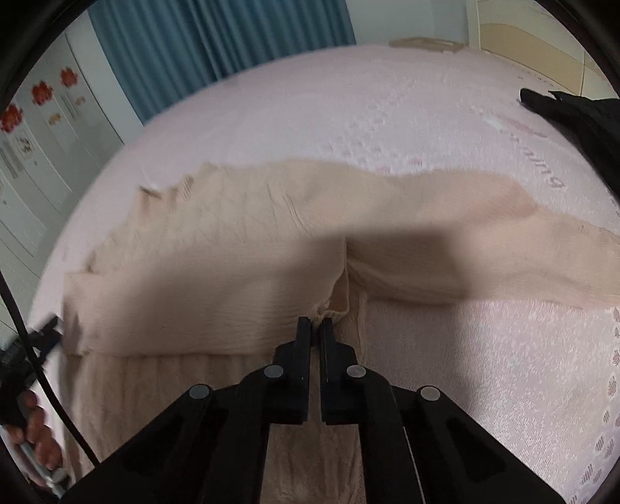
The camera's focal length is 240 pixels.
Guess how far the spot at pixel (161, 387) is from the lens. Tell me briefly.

About 0.121 m.

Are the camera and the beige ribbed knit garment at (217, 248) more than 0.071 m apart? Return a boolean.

True

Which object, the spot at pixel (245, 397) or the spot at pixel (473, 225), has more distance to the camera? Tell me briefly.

That would be the spot at pixel (473, 225).

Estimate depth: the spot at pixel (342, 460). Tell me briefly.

0.089 m or so.

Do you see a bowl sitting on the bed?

No

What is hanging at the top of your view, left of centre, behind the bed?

A blue curtain

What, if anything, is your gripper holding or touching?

The tips of your gripper appear to be pinching the fabric of the beige garment.

